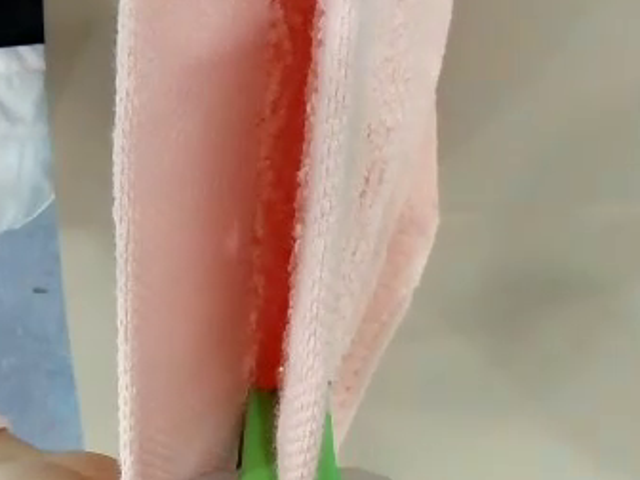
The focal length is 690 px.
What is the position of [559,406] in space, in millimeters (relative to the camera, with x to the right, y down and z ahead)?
(208, 143, 564)

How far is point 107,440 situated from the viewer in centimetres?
68.8

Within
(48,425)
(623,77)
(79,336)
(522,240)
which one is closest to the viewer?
(623,77)

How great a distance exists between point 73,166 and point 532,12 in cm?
41.6

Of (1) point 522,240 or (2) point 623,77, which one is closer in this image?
(2) point 623,77

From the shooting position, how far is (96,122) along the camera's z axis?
588 millimetres

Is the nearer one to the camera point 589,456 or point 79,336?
point 589,456

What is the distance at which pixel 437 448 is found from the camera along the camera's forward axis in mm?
600

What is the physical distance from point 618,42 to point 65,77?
1.522ft

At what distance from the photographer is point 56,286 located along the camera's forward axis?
171.2cm

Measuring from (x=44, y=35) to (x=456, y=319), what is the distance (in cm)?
43.9

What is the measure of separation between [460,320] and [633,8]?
0.936 feet

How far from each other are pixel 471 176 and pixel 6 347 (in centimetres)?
167.3

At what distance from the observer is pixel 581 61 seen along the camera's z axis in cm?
48.3

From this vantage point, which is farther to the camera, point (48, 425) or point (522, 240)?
point (48, 425)

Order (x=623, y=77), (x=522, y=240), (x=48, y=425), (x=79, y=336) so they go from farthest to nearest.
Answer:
(x=48, y=425) → (x=79, y=336) → (x=522, y=240) → (x=623, y=77)

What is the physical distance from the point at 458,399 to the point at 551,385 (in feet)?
0.269

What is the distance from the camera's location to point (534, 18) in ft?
1.584

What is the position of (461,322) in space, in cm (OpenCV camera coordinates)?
(11.8, 6.8, 56.2)

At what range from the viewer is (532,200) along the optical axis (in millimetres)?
521

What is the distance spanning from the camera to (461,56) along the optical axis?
1.651 feet

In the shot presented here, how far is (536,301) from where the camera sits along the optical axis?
0.543 metres

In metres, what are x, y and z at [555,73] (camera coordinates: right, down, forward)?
(0.177, -0.125, 0.491)
